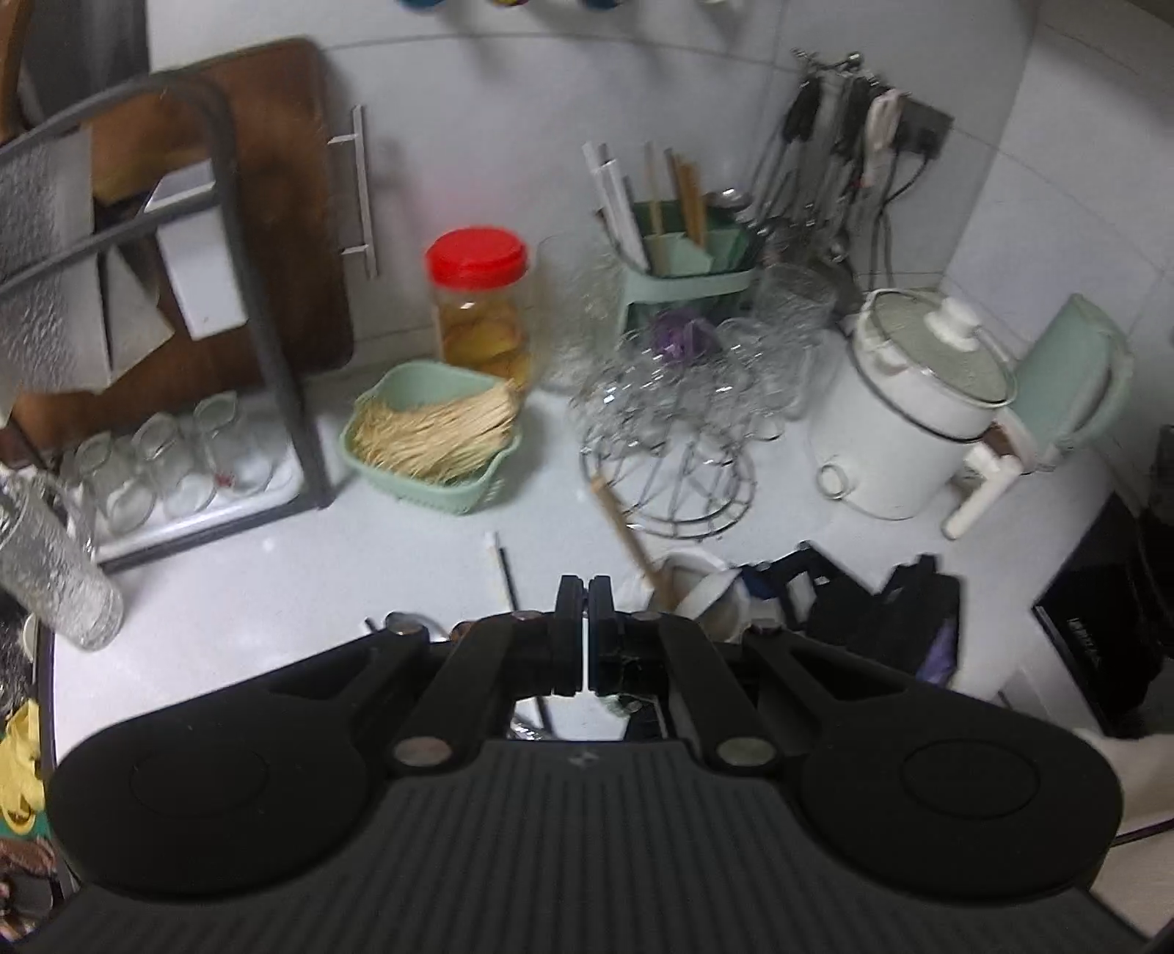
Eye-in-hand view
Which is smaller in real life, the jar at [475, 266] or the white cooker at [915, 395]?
the jar

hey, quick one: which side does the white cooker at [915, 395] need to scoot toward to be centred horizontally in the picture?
left

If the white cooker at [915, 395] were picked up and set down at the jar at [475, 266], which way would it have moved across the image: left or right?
left

